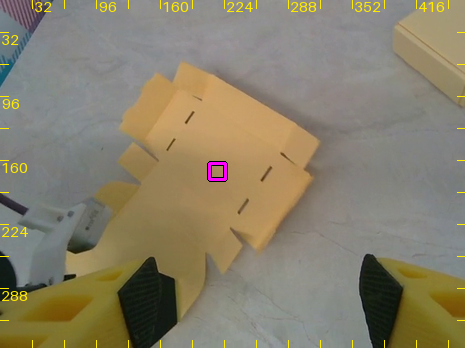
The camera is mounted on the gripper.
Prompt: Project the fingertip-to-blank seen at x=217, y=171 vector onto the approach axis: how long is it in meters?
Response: 0.272 m

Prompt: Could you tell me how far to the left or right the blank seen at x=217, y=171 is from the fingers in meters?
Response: 0.047 m left

